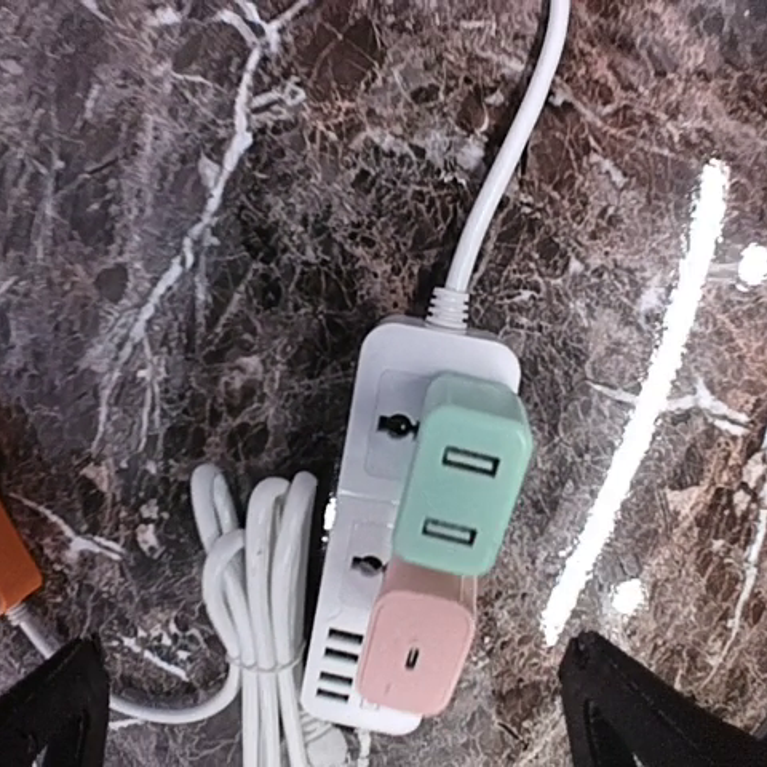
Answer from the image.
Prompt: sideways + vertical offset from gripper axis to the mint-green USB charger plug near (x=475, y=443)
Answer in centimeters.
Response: right by 2.9, then up by 2.8

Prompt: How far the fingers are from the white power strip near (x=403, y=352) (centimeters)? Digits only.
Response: 9.5

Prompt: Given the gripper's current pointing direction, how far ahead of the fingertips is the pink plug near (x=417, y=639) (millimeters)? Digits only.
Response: 30

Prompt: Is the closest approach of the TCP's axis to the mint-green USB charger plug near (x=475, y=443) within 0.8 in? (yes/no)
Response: No.

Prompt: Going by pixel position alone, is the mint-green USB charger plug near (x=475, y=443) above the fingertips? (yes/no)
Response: Yes.

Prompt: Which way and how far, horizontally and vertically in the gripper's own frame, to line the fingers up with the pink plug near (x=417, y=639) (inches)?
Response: right by 0.8, then down by 1.0

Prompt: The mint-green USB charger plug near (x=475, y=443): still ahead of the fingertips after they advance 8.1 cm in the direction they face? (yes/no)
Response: No.

